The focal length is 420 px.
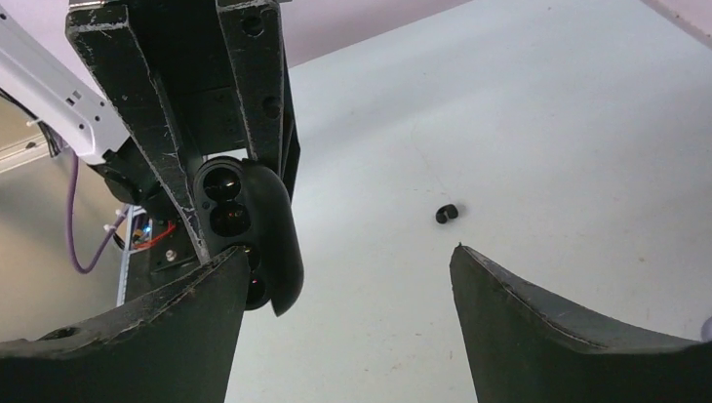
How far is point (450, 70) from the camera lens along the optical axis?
2.114ft

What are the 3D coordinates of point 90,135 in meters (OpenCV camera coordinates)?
(-0.289, -0.072, 0.449)

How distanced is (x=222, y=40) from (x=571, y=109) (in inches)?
20.16

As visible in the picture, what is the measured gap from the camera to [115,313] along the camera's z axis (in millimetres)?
84

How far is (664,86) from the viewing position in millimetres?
533

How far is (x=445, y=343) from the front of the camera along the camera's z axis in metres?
0.414

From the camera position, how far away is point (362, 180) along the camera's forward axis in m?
0.560

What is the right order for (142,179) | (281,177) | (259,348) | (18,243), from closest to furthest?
(281,177), (259,348), (142,179), (18,243)

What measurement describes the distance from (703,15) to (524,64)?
234mm

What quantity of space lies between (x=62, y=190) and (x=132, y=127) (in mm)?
678

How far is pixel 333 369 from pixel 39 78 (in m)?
0.415

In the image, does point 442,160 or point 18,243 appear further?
point 18,243

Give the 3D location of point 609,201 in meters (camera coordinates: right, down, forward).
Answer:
(0.277, 0.000, 0.461)

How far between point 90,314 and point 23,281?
0.156 m

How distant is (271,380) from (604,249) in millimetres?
370

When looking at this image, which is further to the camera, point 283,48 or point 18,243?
point 18,243

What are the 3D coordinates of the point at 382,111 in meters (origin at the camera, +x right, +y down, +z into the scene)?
(0.040, -0.134, 0.628)

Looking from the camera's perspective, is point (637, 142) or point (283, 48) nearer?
point (283, 48)

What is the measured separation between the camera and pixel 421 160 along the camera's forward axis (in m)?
0.555

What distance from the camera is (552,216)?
466 mm

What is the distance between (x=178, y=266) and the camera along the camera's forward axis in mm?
541

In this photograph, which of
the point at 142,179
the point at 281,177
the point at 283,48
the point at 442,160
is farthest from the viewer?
the point at 442,160

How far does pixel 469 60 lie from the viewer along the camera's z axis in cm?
64.8
